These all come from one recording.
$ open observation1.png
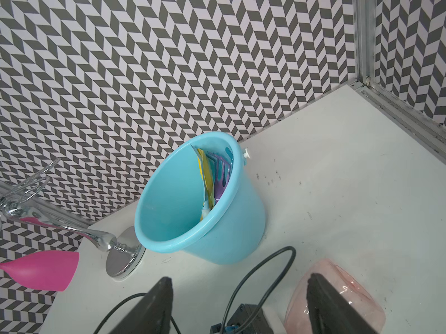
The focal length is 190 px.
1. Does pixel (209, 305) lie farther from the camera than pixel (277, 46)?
No.
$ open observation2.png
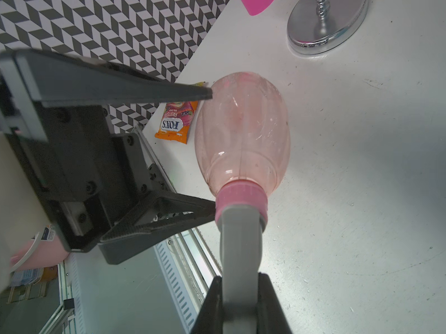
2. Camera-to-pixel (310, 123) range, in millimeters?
334 mm.
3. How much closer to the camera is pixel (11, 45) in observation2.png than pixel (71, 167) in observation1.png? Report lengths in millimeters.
221 mm.
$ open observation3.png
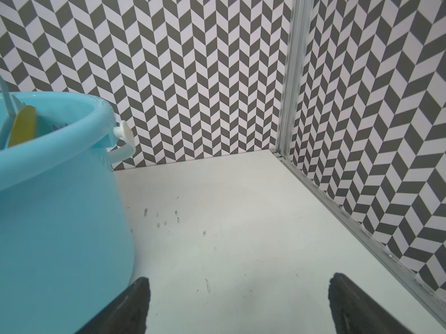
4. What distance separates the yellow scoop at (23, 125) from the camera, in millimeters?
176 mm.
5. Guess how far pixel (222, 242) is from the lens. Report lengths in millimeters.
277 mm.
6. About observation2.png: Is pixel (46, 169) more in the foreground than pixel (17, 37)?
Yes.
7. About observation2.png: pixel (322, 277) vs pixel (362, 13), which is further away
Pixel (362, 13).
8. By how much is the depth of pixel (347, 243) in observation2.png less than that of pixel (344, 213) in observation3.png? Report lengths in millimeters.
109 mm.
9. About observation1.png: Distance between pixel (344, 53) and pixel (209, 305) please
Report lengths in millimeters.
647 mm.
